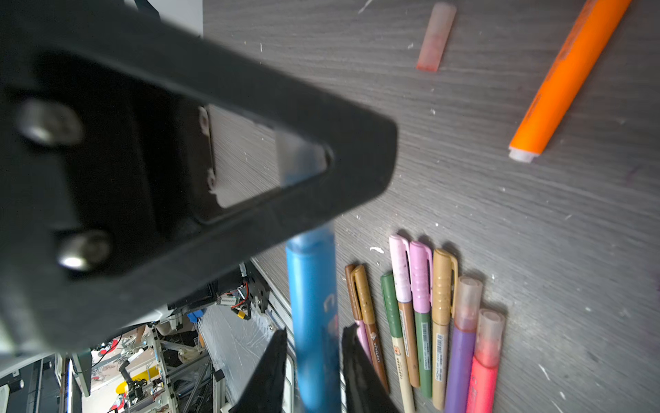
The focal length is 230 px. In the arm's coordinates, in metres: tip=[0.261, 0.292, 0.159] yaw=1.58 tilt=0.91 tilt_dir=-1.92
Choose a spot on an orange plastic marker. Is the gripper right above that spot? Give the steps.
Orange plastic marker: at (555, 104)
Going straight down, the gripper lands at: (446, 256)
Error right in the picture: about 0.047 m
Error up in the picture: about 0.095 m
Picture right, in the arm's axes = (cos(yaw), sin(yaw)) = (cos(1.58), sin(1.58)) = (-0.009, 1.000)
Picture up, in the arm's axes = (-sin(yaw), cos(yaw)) = (-1.000, -0.009)
Move = error right * picture right + error up * picture up = 0.047 * (-0.009, 1.000) + 0.095 * (-1.000, -0.009) = (-0.095, 0.046) m
Goal = tip + move = (0.261, 0.292) + (-0.095, 0.046) = (0.166, 0.338) m
Length of the move = sqrt((-0.095)^2 + 0.046^2) = 0.106 m
Lined up (within 0.02 m)? 0.106 >= 0.02, so no
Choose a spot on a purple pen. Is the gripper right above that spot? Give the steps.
Purple pen: at (468, 293)
Going straight down, the gripper lands at: (446, 256)
Error right in the picture: about 0.018 m
Error up in the picture: about -0.021 m
Picture right, in the arm's axes = (cos(yaw), sin(yaw)) = (cos(1.58), sin(1.58)) = (-0.009, 1.000)
Picture up, in the arm's axes = (-sin(yaw), cos(yaw)) = (-1.000, -0.009)
Move = error right * picture right + error up * picture up = 0.018 * (-0.009, 1.000) + (-0.021) * (-1.000, -0.009) = (0.021, 0.018) m
Goal = tip + move = (0.261, 0.292) + (0.021, 0.018) = (0.282, 0.310) m
Length of the move = sqrt(0.021^2 + 0.018^2) = 0.028 m
Lined up (within 0.02 m)? 0.028 >= 0.02, so no
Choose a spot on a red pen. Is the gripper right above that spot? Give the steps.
Red pen: at (491, 320)
Going straight down, the gripper lands at: (446, 256)
Error right in the picture: about 0.033 m
Error up in the picture: about -0.034 m
Picture right, in the arm's axes = (cos(yaw), sin(yaw)) = (cos(1.58), sin(1.58)) = (-0.009, 1.000)
Picture up, in the arm's axes = (-sin(yaw), cos(yaw)) = (-1.000, -0.009)
Move = error right * picture right + error up * picture up = 0.033 * (-0.009, 1.000) + (-0.034) * (-1.000, -0.009) = (0.034, 0.033) m
Goal = tip + move = (0.261, 0.292) + (0.034, 0.033) = (0.295, 0.325) m
Length of the move = sqrt(0.034^2 + 0.033^2) = 0.047 m
Lined up (within 0.02 m)? 0.047 >= 0.02, so no
